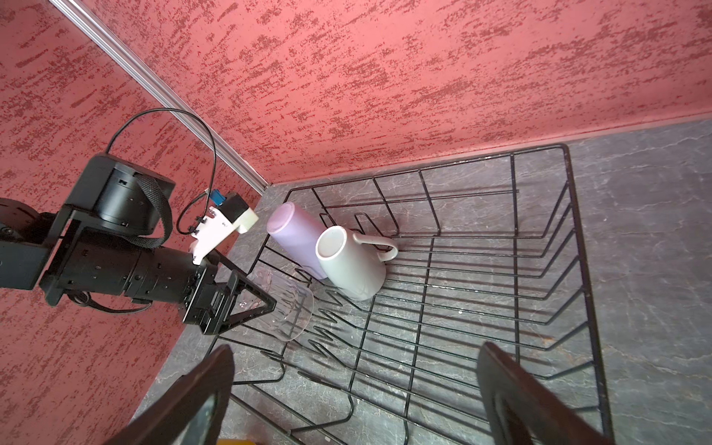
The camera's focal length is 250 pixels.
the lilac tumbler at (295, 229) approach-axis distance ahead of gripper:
28 centimetres
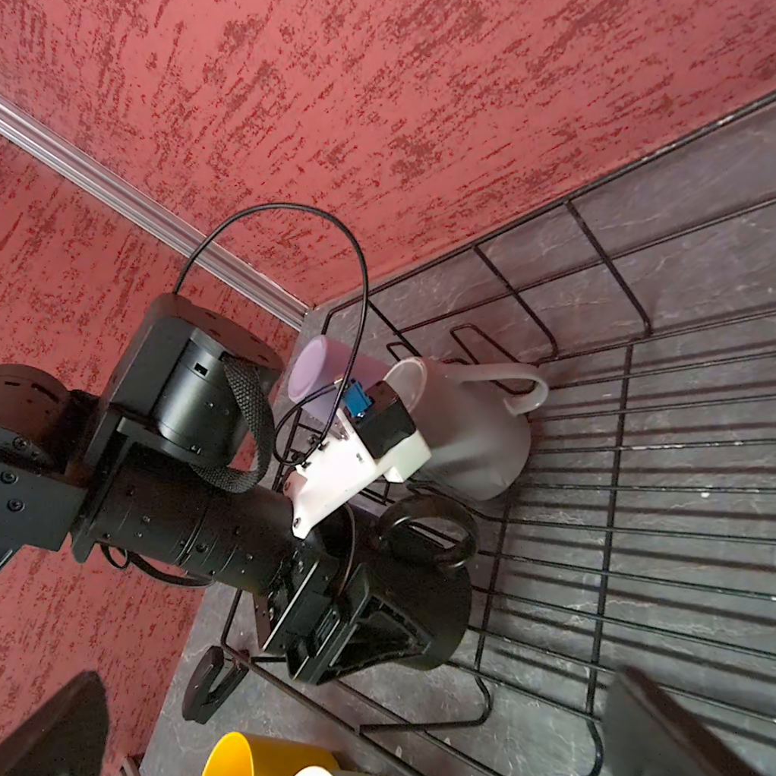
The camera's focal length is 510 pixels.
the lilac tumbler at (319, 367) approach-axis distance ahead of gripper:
33 centimetres
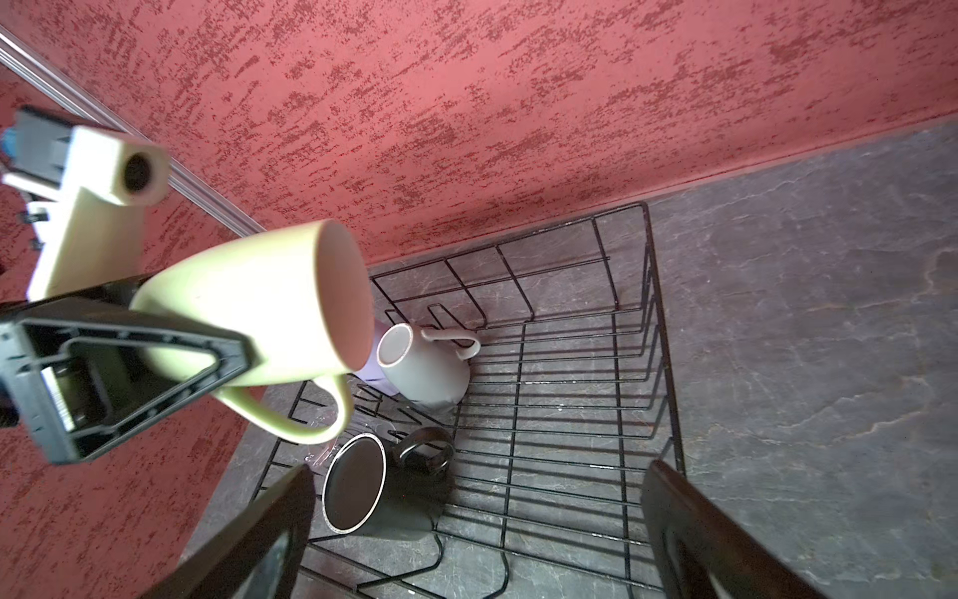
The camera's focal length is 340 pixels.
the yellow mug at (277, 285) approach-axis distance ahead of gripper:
8 centimetres
